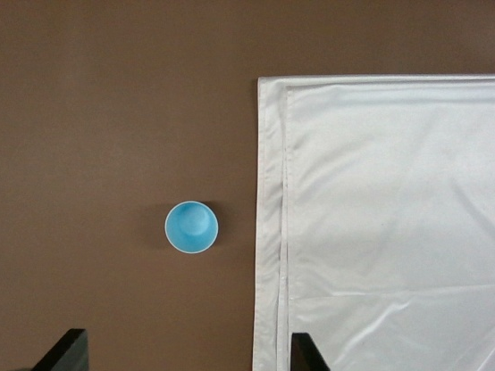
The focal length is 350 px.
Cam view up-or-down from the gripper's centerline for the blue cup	Up.
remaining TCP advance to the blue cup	420 mm.
